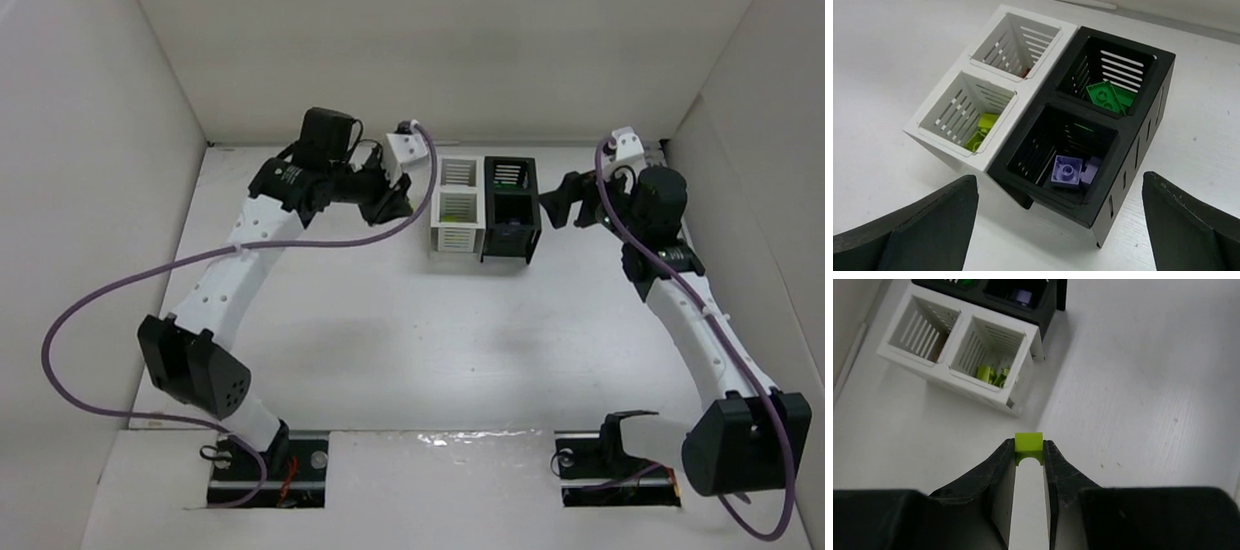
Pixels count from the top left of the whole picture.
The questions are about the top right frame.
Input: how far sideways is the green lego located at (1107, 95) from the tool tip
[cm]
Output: right by 5cm
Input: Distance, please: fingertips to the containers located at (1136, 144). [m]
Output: around 0.18m
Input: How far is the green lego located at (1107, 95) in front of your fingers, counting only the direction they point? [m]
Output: around 0.21m
